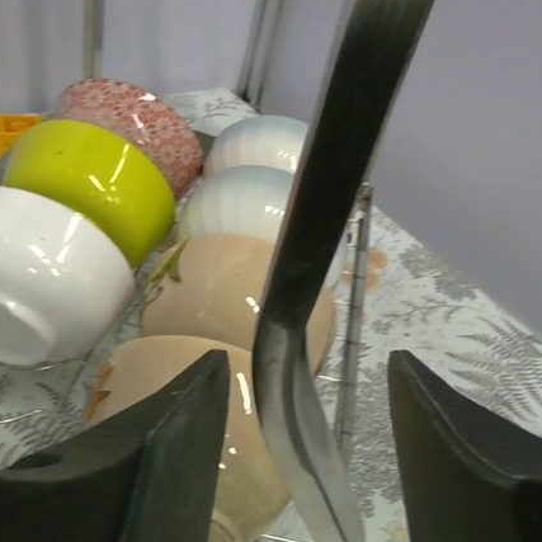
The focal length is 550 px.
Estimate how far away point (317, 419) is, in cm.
12.3
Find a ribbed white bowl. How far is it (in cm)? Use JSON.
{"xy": [241, 198], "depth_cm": 33.0}
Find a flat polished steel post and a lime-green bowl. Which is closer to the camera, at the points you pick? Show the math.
Flat polished steel post: at (338, 166), depth ≈ 7.5 cm
Lime-green bowl: at (89, 180), depth ≈ 32.0 cm
Comparison: 7.5 < 32.0
Closer: flat polished steel post
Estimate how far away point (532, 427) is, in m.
0.45
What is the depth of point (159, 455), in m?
0.08
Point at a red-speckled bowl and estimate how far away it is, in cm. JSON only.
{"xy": [133, 117], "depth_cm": 36.9}
